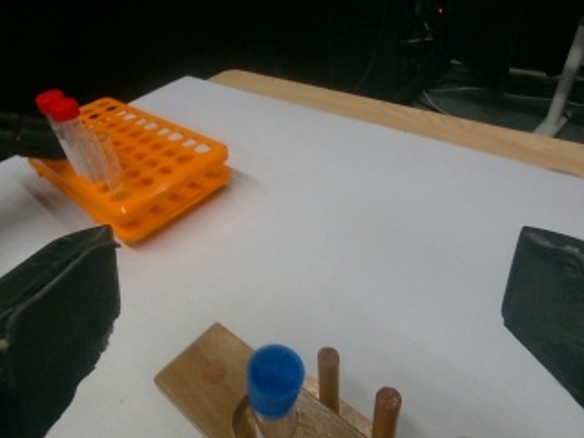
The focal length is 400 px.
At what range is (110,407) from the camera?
233mm

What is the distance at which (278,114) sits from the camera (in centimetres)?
51.7

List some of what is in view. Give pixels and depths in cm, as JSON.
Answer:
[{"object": "wooden block", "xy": [203, 375], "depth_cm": 15.3}]

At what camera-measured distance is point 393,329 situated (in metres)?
0.260

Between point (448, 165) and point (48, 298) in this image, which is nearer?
point (48, 298)

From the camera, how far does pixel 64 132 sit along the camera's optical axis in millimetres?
306

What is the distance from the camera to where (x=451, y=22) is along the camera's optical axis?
1.928 metres

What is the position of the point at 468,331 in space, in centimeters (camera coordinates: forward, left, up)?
(25.5, -11.0, -7.1)

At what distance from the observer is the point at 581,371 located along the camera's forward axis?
71mm

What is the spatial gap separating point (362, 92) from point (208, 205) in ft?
4.616

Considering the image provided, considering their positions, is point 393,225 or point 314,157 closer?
point 393,225

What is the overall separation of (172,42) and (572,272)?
148.6cm

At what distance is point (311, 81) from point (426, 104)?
0.570 metres

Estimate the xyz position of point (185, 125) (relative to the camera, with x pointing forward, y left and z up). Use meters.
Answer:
(0.519, 0.142, 0.125)

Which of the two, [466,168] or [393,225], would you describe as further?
[466,168]

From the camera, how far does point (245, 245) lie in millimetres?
332

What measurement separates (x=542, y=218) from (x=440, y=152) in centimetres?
11.9

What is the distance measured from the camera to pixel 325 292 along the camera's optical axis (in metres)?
0.287
